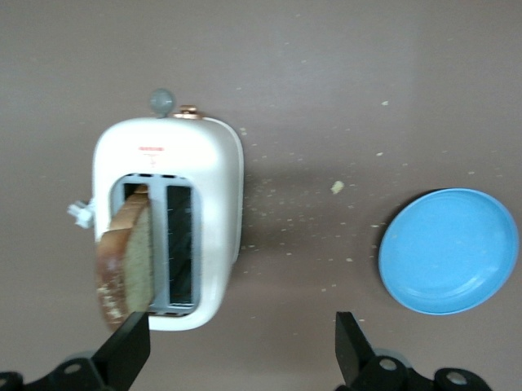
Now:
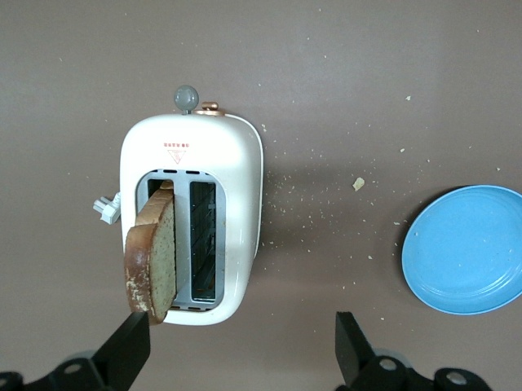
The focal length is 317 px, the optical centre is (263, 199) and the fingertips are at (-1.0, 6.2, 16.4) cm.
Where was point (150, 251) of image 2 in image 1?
[123, 257]
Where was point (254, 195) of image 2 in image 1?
[231, 199]
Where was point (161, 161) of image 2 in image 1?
[136, 165]
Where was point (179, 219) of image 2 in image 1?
[155, 223]
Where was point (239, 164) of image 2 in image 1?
[215, 167]
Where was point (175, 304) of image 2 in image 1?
[151, 309]
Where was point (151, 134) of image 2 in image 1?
[126, 138]
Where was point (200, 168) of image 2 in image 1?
[176, 172]
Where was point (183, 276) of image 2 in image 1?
[159, 281]
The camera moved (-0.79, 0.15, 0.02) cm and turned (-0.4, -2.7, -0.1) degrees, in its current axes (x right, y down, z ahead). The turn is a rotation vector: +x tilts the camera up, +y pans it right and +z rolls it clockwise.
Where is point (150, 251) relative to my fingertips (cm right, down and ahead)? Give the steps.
In image 1: (123, 257)
Lens distortion: small
With the camera's turn undone = (123, 257) rotated by (0.4, 2.7, 0.1) degrees = (141, 253)
Disparity in x = 141 − 150 = -9 px, too small to triangulate
Estimated depth ≈ 24.6 cm
Right of the camera = (x − centre x) × depth / focal length = (150 − 263) × 24.6 / 317 = -8.8 cm
Down from the camera = (y − centre y) × depth / focal length = (251 − 199) × 24.6 / 317 = 4.0 cm
From the fingertips = (right, down, depth) − fingertips = (-8.8, 4.0, 24.6) − (-1.0, 6.2, 16.4) = (-7.8, -2.2, 8.2) cm
Between the fingers? no
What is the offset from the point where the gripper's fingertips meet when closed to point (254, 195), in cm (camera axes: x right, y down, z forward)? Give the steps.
In image 1: (231, 199)
Lens distortion: small
With the camera's turn undone = (231, 199) rotated by (0.4, 2.7, 0.1) degrees = (246, 197)
Disparity in x = 246 − 254 = -8 px, too small to triangulate
Estimated depth ≈ 34.1 cm
Right of the camera = (x − centre x) × depth / focal length = (254 − 263) × 34.1 / 317 = -1.0 cm
Down from the camera = (y − centre y) × depth / focal length = (195 − 199) × 34.1 / 317 = -0.4 cm
From the fingertips = (right, down, depth) − fingertips = (-1.0, -0.4, 34.1) − (-1.0, 6.2, 16.4) = (0.0, -6.6, 17.7) cm
Between the fingers? no
